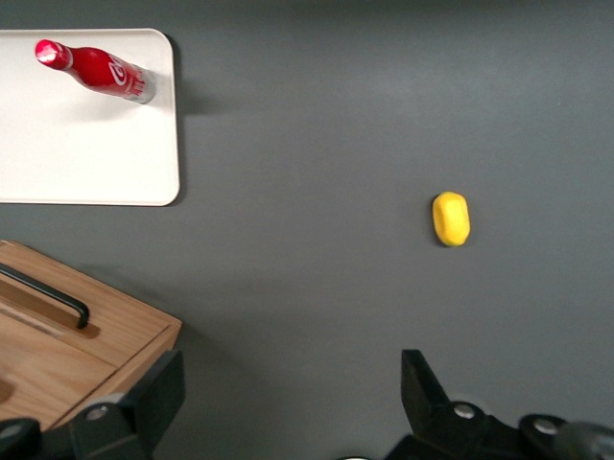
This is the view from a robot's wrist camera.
farther from camera (the tray vs the bottle): The tray.
true width of the bottle: 5.0 centimeters.
